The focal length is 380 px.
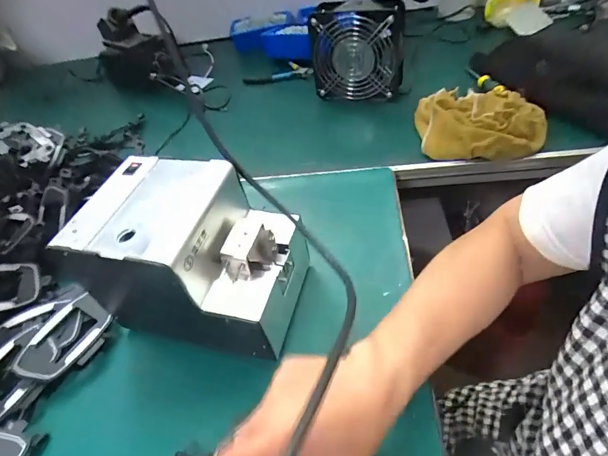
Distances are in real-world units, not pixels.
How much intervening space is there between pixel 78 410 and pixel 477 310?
37.5cm

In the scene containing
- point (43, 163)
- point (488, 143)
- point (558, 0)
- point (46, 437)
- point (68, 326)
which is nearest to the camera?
point (46, 437)

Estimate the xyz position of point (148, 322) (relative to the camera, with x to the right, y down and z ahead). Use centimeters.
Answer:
(-15.7, 9.5, 38.1)

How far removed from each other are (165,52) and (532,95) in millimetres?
719

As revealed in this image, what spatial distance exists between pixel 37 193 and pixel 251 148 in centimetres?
39.8

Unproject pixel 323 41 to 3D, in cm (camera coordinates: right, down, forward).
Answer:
(3.4, -33.0, 66.2)

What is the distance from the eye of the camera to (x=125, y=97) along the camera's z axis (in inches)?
35.87

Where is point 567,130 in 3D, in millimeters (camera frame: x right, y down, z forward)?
(355, -131, 507)

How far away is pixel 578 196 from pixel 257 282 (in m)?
0.26

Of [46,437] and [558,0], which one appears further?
[558,0]

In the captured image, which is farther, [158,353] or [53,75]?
[53,75]

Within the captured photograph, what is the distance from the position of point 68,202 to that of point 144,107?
441mm

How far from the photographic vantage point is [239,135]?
2.543 ft

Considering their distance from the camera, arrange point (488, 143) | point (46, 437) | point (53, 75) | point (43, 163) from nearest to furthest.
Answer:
point (46, 437)
point (488, 143)
point (43, 163)
point (53, 75)

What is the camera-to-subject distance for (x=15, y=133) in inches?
23.00

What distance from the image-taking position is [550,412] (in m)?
0.28

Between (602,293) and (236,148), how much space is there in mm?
680

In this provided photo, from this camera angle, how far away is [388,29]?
22.98 inches

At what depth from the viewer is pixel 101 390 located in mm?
370

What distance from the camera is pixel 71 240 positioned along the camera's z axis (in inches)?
12.12

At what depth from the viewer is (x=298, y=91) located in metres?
0.73

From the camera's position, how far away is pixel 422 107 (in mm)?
569
